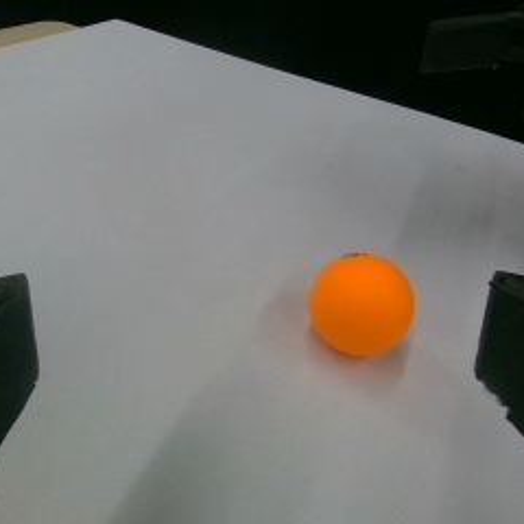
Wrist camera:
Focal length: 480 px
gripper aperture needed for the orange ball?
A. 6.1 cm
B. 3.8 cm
B.
